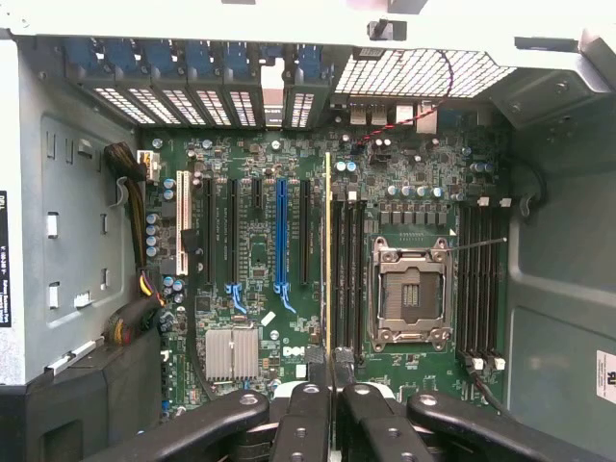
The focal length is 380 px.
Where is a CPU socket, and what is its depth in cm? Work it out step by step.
Position in the image: (409, 284)
Endpoints: (409, 341), (410, 248)
Apparent span = sqrt((410 - 409)^2 + (341 - 248)^2) = 93 px
Actual span ≈ 8.3 cm
Distance from the camera = focal length * actual span / apparent span = 380 * 8.3 / 93 = 33.9 cm
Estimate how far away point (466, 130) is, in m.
0.338
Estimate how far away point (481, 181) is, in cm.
34.1
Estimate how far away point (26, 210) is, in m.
0.180
